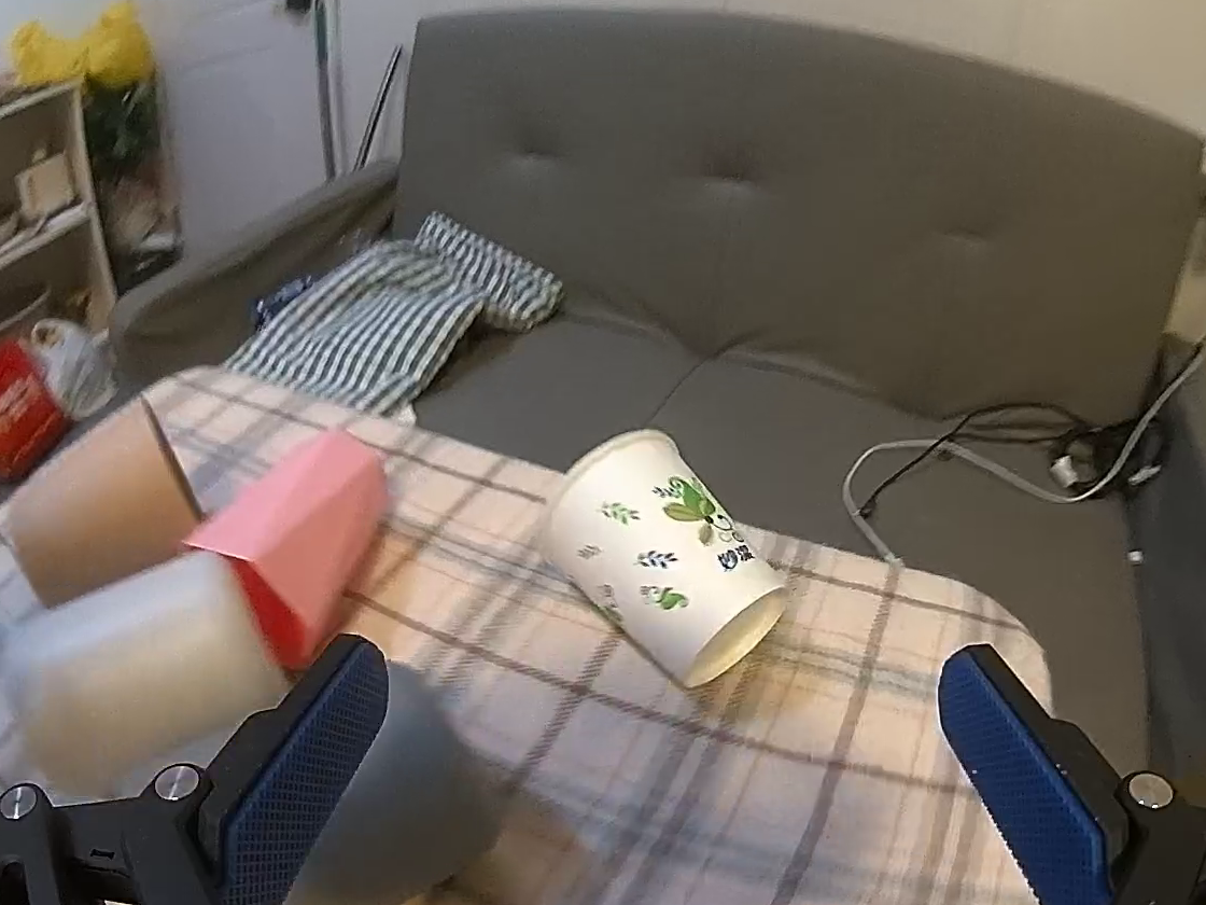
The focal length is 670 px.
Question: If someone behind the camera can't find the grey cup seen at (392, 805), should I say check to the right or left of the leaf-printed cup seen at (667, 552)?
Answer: Left

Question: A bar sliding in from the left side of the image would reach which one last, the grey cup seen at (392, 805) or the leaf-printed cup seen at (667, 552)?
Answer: The leaf-printed cup

